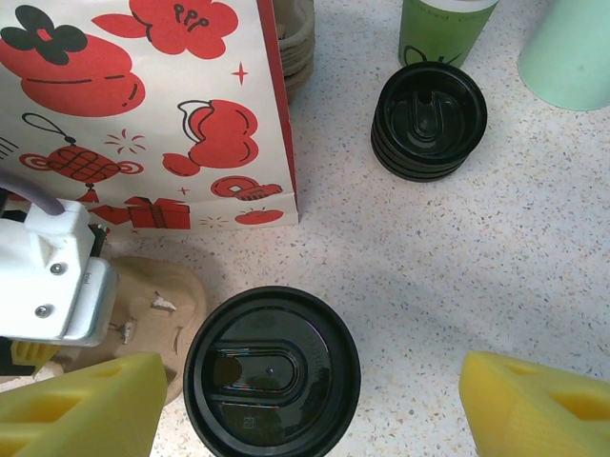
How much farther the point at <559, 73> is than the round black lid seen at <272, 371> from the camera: 17 cm.
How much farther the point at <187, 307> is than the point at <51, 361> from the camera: 5 cm.
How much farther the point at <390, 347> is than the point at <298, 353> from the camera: 11 cm.
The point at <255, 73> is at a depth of 17 cm.
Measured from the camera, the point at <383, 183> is 35 cm away.
